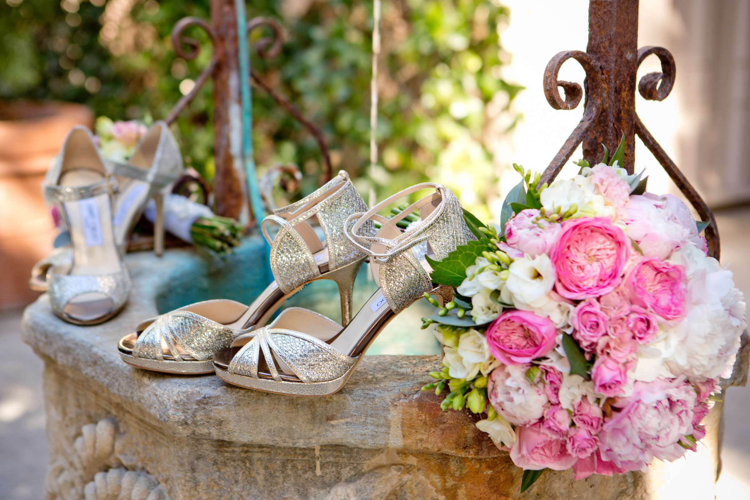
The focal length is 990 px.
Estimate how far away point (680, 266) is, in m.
0.700
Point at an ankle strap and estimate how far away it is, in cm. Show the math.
Pixel: (387, 242)
Opposite edges: (355, 246), (445, 190)
Span in pixels = √((445 - 355)² + (246 - 190)²) = 106 px
Real span ≈ 8.2 cm
Depth = focal length × real span / span in pixels = 990 × 8.2 / 106 = 76.6 cm
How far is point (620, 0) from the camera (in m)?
0.822
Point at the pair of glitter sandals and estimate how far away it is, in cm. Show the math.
Pixel: (295, 267)
Opposite edges: (136, 366), (460, 207)
Span in pixels = √((460 - 136)² + (366 - 207)²) = 361 px
Real span ≈ 29.2 cm
Depth = focal length × real span / span in pixels = 990 × 29.2 / 361 = 80.1 cm
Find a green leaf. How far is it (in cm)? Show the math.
Pixel: (457, 263)
Opposite edges: (433, 281), (488, 240)
Span in pixels = √((488 - 433)² + (281 - 240)²) = 69 px
Real span ≈ 5.1 cm
Depth = focal length × real span / span in pixels = 990 × 5.1 / 69 = 73.2 cm
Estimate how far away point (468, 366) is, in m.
0.704
